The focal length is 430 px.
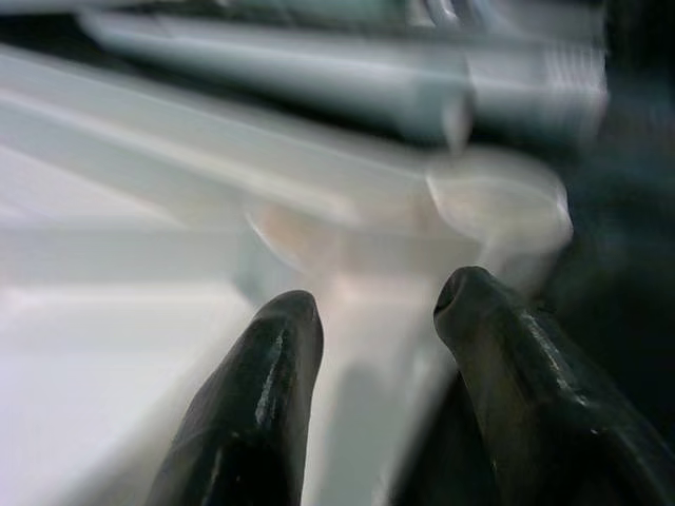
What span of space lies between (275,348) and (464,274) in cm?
4.7

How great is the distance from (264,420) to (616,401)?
4.9 centimetres

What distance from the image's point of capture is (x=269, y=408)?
61mm

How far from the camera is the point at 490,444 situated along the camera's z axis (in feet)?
0.234

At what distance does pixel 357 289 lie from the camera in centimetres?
18.0

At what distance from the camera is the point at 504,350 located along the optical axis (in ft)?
0.230

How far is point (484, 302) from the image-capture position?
0.269 feet

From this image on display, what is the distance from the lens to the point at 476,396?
79 millimetres

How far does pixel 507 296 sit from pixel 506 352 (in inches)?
0.57

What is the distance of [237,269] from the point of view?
177mm

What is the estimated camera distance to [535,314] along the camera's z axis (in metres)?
0.073

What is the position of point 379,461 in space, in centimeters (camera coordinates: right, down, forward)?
(1.1, 5.9, 12.2)

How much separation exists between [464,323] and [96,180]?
225 millimetres

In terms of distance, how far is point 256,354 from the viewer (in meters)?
0.069

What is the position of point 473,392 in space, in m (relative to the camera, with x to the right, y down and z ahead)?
(0.025, 0.026, 0.081)

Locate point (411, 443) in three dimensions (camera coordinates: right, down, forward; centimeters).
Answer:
(2.1, 5.6, 12.7)
